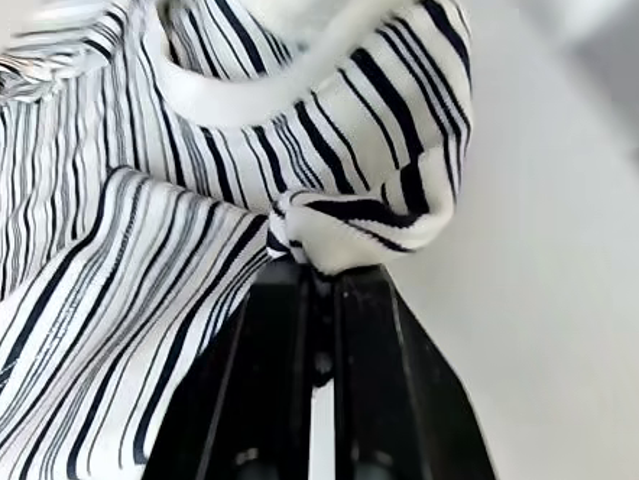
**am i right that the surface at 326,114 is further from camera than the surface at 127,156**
Nope.

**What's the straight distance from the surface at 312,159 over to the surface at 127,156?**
10.4 cm or so.

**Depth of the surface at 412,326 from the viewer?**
6.7 cm.

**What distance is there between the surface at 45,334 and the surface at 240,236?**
They're about 7.2 cm apart.

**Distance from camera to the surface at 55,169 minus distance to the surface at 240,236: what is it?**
The surface at 55,169 is 10.9 cm farther back.

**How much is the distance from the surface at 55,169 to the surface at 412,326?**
The distance is about 23.7 cm.

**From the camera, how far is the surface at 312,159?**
About 13.0 cm.

